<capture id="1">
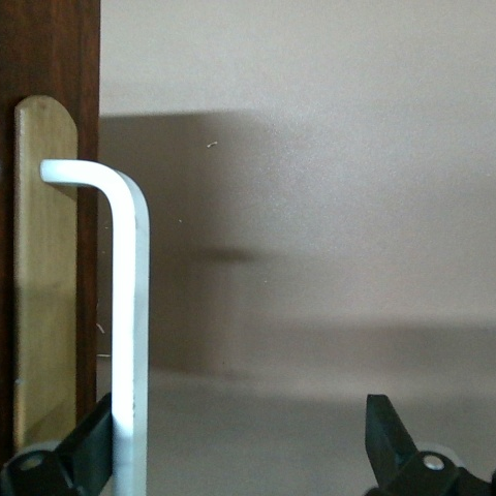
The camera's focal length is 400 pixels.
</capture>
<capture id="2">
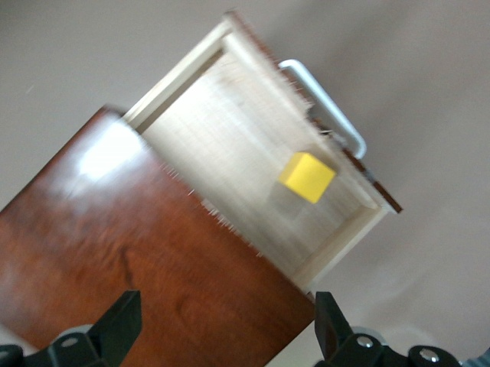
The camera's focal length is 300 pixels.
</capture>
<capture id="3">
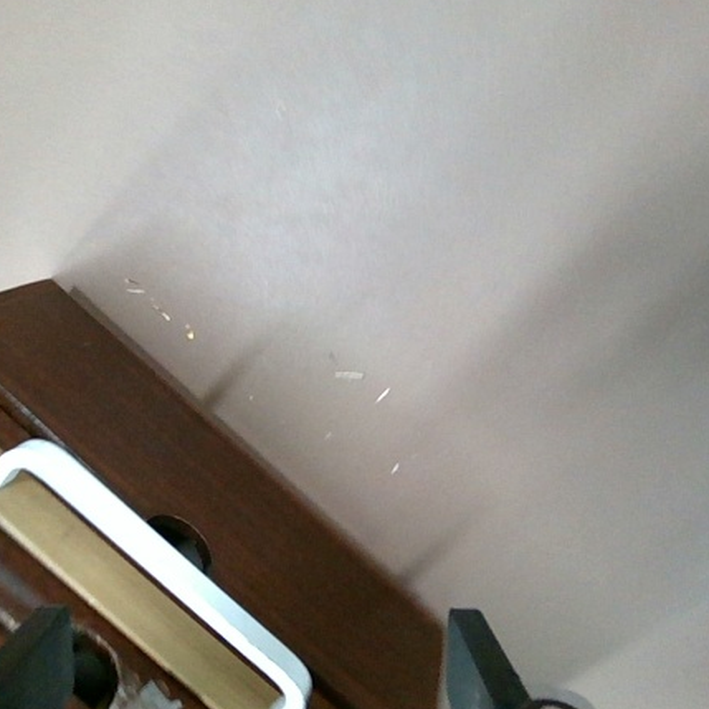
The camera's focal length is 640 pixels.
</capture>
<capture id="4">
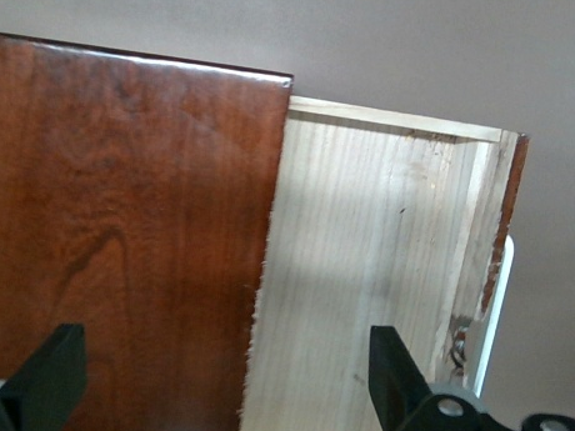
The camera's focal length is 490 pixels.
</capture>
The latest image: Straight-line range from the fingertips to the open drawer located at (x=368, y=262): 27.0 centimetres.
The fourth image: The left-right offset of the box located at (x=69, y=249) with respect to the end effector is 11.4 centimetres left.
